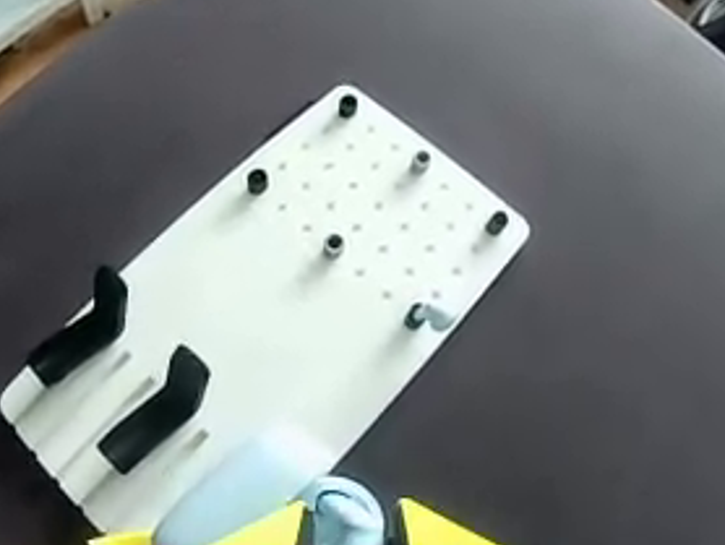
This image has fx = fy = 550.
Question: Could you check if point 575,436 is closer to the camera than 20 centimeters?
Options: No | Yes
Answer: No

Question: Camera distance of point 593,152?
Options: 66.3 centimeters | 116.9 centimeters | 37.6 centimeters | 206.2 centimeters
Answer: 37.6 centimeters

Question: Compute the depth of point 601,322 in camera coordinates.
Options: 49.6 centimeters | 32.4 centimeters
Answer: 32.4 centimeters

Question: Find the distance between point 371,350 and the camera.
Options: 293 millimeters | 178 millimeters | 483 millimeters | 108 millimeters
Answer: 293 millimeters

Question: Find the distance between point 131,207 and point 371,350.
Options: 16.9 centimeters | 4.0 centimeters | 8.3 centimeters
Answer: 16.9 centimeters

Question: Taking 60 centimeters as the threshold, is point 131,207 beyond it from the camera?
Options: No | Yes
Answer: No

